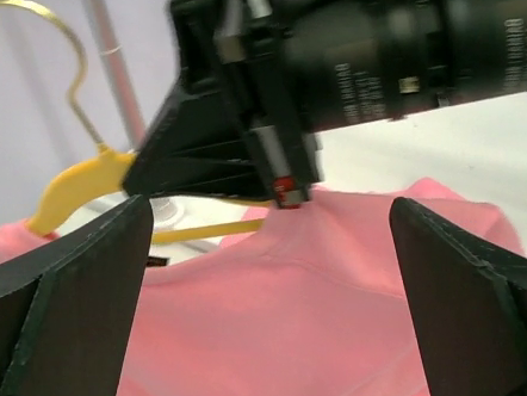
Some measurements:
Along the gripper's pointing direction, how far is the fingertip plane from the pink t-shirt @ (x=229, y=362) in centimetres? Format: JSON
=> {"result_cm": 1.4}
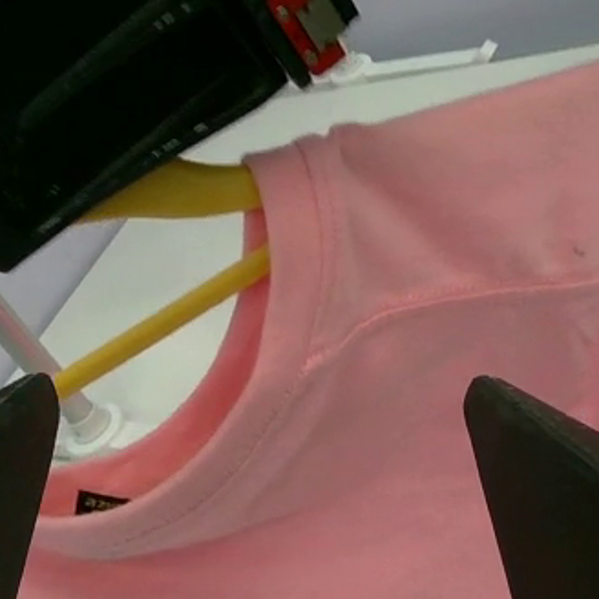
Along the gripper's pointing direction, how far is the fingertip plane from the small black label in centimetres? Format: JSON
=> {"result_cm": 1.1}
